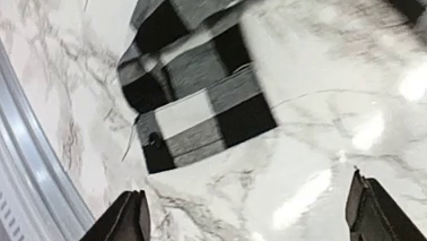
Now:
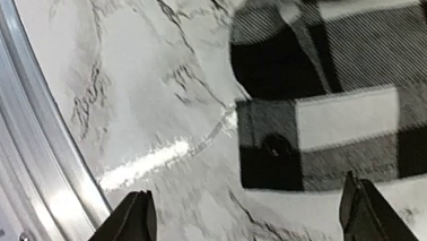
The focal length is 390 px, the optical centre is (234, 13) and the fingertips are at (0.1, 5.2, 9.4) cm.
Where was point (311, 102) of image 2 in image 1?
[161, 108]
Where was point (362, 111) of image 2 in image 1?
[190, 107]
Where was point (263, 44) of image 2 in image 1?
[136, 82]
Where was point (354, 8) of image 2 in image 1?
[179, 51]
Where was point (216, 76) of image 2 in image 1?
[125, 110]
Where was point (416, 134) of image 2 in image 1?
[227, 115]
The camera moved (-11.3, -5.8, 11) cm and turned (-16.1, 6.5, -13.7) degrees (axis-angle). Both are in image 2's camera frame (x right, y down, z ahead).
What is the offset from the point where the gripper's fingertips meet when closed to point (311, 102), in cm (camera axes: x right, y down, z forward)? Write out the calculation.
Same point in image 1: (161, 108)
Lens distortion: small
With the camera's turn undone = (161, 108) rotated by (16.1, -6.5, 13.7) degrees = (109, -27)
Parallax in x = 109 - 311 = -202 px
Pixels from centre = 109 - 234 = -125 px
Depth = (focal length · move right - pixels from centre · move ahead) / parallax = (390 · (-11.3) - (-125) · 11) / (-202) = (-4407 - (-1375)) / (-202) = -3032 / (-202) = 15.0 cm
Right of the camera = (x - centre x) · depth / focal length = (311 - 234) · 15.0 / 390 = 3.0 cm
Down from the camera = (y - centre y) · depth / focal length = (102 - 13) · 15.0 / 390 = 3.4 cm
Offset = (right, down, depth) - fingertips = (3.0, 3.4, 15.0) - (0.1, 5.2, 9.4) = (2.9, -1.8, 5.6) cm
Would closing now pinch that exact spot? no
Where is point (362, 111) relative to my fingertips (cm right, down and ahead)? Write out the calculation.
Same point in image 1: (190, 107)
Lens distortion: noticeable, but triangulation still works here
With the camera's turn undone = (190, 107) rotated by (16.1, -6.5, 13.7) degrees = (138, -21)
Parallax in x = 138 - 362 = -224 px
Pixels from centre = 138 - 234 = -96 px
Depth = (focal length · move right - pixels from centre · move ahead) / parallax = (390 · (-11.3) - (-96) · 11) / (-224) = (-4407 - (-1056)) / (-224) = -3351 / (-224) = 15.0 cm
Right of the camera ≈ 5.2 cm
Down from the camera ≈ 4.0 cm
Offset = (right, down, depth) - fingertips = (5.2, 4.0, 15.0) - (0.1, 5.2, 9.4) = (5.1, -1.2, 5.6) cm
Would closing now pinch that exact spot? no
